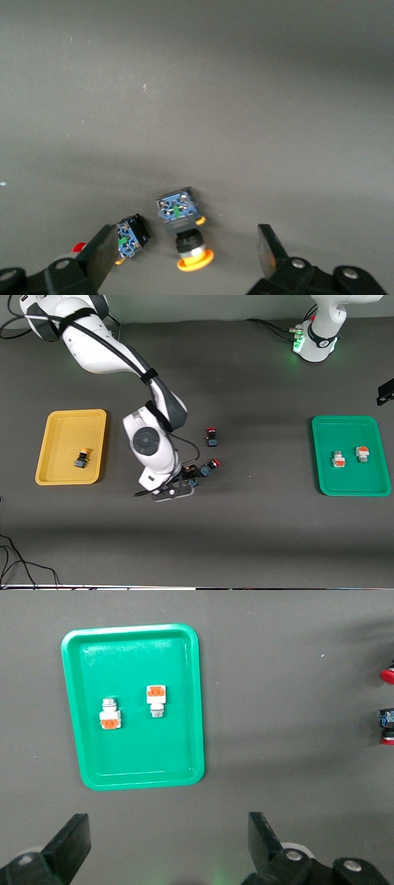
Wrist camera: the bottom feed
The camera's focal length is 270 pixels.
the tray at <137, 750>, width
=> Approx. 266 mm
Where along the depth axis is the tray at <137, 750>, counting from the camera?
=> Approx. 595 mm
